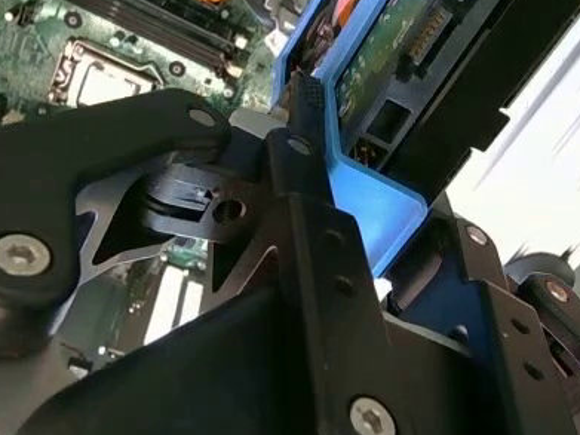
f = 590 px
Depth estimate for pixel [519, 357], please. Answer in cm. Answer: It's about 8.6 centimeters away.
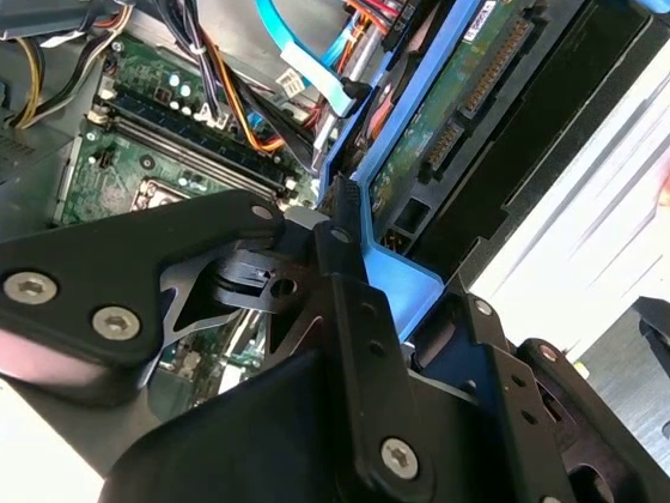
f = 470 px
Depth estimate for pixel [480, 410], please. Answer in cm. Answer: It's about 8.8 centimeters away.
